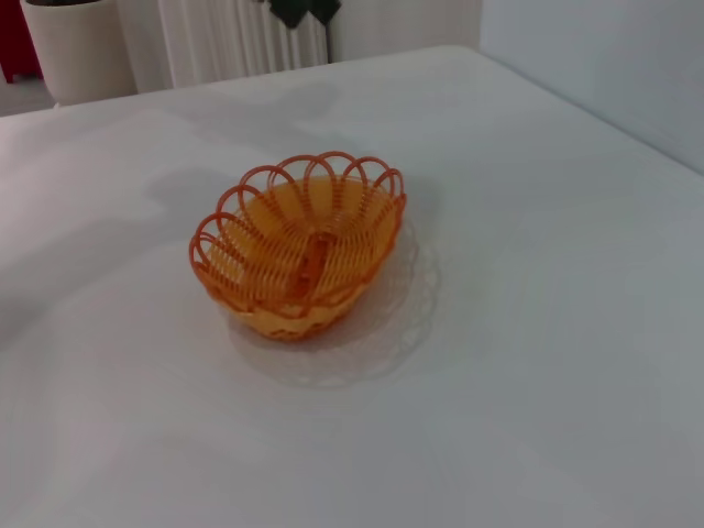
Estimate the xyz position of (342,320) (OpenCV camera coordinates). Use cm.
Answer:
(-1.0, 3.3, 40.0)

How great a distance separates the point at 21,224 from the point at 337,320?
0.275 metres

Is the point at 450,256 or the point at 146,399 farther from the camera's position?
the point at 450,256

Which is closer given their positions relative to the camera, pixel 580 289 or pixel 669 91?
pixel 580 289

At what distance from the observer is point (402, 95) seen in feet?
2.291

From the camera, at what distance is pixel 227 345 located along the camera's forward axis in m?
0.386

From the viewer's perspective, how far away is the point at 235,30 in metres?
1.576

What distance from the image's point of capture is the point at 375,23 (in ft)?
4.521

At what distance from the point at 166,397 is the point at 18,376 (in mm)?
89

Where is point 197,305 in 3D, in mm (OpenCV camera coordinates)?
(-102, 25, 419)

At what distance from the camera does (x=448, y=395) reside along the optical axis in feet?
1.136

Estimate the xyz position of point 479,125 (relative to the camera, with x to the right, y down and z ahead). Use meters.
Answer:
(0.112, -0.131, 0.625)

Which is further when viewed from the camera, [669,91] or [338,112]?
[338,112]

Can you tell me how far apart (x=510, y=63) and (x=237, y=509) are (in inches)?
23.64

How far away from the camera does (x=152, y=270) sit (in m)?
0.454

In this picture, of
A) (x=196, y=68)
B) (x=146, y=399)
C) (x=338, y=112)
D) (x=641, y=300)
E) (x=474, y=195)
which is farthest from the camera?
(x=196, y=68)

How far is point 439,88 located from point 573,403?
1.481ft

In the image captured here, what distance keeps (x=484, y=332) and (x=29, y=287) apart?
11.66 inches

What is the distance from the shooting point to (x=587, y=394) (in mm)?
343

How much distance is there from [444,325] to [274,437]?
122mm

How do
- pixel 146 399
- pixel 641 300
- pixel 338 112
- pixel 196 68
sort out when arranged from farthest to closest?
1. pixel 196 68
2. pixel 338 112
3. pixel 641 300
4. pixel 146 399

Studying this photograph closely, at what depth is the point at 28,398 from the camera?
0.358 metres

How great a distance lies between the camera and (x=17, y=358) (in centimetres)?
38.6
